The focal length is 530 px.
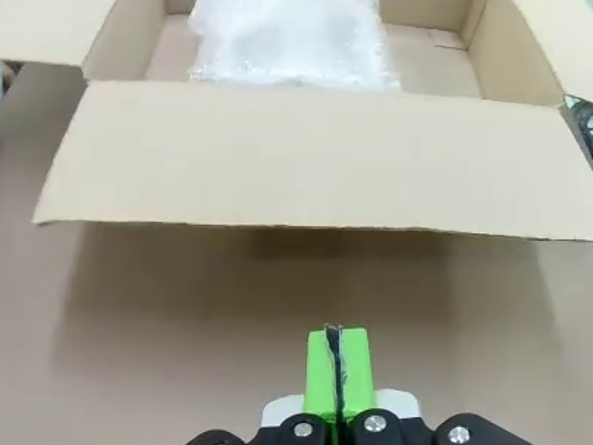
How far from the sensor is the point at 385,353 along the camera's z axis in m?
0.344

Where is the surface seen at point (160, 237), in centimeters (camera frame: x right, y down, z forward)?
(-10.1, 1.1, 38.8)

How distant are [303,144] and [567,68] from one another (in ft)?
0.809

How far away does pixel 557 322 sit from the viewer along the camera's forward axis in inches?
14.38

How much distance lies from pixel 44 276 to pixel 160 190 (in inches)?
5.99

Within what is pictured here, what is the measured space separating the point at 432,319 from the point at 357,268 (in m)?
0.066

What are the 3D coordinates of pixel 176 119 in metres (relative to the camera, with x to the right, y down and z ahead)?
(-0.073, -0.062, 0.314)

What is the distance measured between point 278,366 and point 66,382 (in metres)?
0.140

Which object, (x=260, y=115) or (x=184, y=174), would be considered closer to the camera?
(x=184, y=174)

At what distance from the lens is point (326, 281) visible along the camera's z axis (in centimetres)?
37.6

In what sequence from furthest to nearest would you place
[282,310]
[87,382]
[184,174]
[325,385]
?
1. [282,310]
2. [87,382]
3. [184,174]
4. [325,385]

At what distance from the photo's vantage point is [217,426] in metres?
0.308

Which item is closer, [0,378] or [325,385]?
[325,385]

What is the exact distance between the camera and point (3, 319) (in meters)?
0.335

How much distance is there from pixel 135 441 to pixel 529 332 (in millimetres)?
281

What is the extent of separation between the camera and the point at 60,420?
299mm

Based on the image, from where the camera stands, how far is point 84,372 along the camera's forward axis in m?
0.320

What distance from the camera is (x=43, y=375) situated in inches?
12.43

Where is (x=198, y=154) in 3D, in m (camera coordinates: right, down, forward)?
(-0.055, -0.038, 0.293)

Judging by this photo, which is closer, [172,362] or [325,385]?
[325,385]

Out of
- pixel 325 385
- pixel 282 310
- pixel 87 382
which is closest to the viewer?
pixel 325 385

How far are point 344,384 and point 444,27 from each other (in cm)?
55.1

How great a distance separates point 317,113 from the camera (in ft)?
1.071
